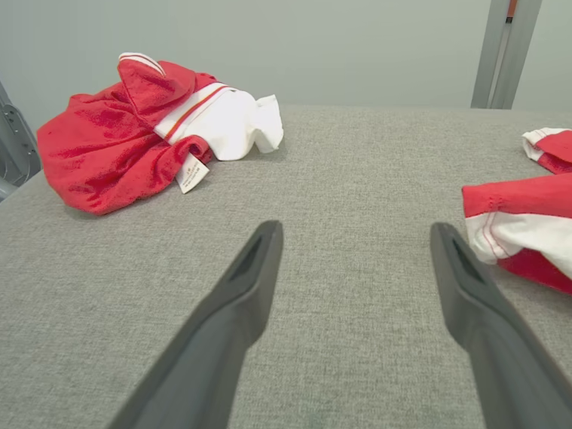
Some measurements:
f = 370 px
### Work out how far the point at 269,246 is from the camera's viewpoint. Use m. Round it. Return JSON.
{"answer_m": 0.10}

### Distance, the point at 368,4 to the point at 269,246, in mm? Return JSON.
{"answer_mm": 641}

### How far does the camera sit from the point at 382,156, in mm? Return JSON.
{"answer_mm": 300}

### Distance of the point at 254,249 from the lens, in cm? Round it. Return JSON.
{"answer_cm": 10}

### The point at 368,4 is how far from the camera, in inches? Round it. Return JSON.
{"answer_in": 24}

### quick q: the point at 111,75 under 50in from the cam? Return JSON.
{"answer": true}

